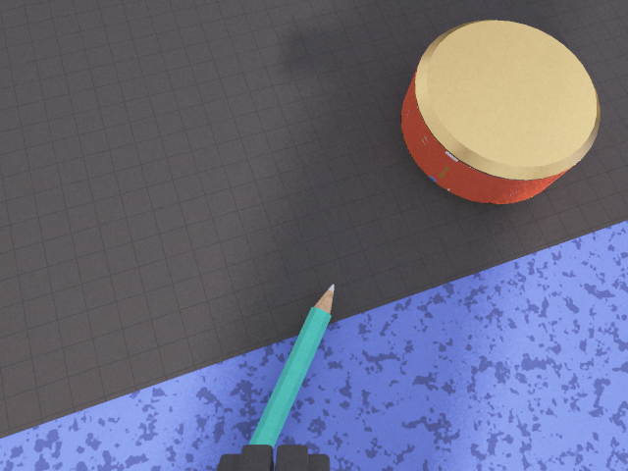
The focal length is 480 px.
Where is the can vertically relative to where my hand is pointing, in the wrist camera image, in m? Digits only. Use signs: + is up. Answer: +0.080
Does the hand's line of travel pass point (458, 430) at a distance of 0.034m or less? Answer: no
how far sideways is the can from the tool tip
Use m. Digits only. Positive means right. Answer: +0.088
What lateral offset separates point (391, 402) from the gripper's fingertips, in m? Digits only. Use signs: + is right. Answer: +0.040
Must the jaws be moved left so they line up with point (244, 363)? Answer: yes
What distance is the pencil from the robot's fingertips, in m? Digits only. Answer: 0.082
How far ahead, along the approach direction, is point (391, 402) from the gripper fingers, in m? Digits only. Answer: 0.083
